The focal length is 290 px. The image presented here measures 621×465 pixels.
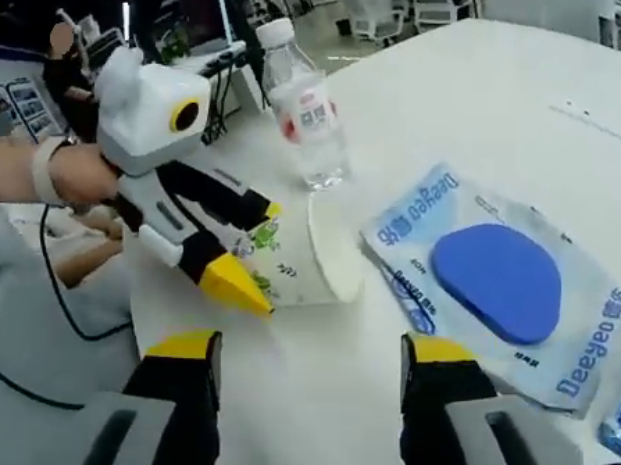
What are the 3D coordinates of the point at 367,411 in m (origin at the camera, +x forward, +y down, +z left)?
(0.153, 0.111, -0.035)

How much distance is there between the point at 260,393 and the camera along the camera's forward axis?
0.593 feet

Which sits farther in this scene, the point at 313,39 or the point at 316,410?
the point at 313,39

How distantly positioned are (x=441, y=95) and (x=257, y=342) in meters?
0.41

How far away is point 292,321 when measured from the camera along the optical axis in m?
0.21

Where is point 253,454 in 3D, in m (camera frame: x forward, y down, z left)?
(0.149, 0.148, 0.036)

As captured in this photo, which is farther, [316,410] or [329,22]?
[329,22]

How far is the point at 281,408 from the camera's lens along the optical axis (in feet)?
0.56

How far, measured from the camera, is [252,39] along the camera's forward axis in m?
0.51

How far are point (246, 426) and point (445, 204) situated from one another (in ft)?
0.75

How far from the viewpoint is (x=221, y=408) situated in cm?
17.8

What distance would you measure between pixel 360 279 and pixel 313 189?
13.5 cm

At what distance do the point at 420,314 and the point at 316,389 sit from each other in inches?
3.32

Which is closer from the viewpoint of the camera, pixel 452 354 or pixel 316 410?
pixel 452 354

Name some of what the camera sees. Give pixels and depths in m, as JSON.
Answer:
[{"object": "bottle", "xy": [306, 120], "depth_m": 0.246}]

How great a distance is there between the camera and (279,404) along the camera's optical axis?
17.2 centimetres

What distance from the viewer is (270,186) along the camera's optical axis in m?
0.34

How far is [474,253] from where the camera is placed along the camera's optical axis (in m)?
0.19
